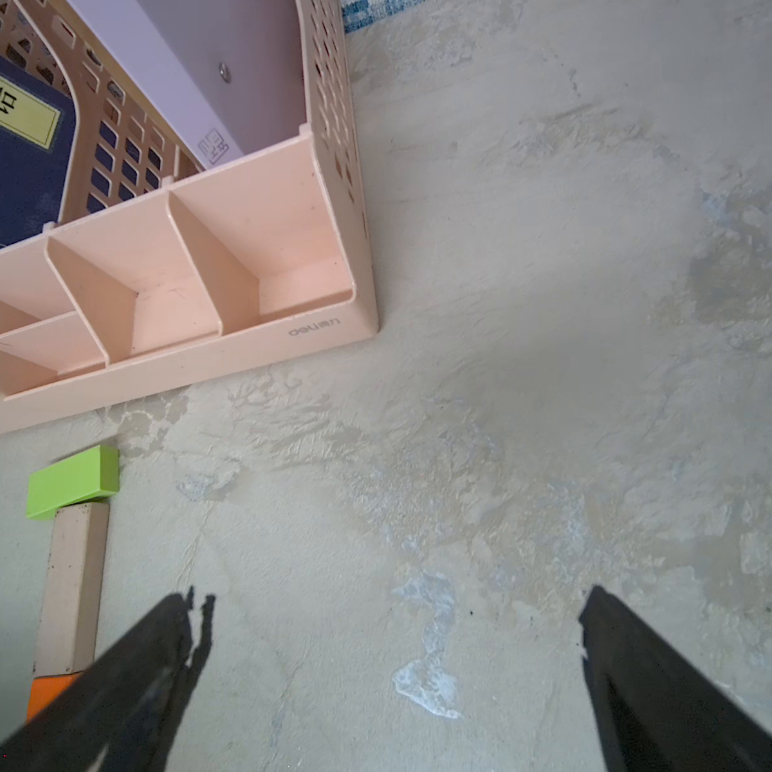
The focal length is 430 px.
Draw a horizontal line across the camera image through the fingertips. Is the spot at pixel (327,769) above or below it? Below
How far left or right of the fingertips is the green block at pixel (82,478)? Left 203 millimetres
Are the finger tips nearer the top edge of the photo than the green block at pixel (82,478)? No
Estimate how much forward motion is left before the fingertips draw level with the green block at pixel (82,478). 166 millimetres
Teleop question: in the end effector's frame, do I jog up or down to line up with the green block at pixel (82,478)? Down
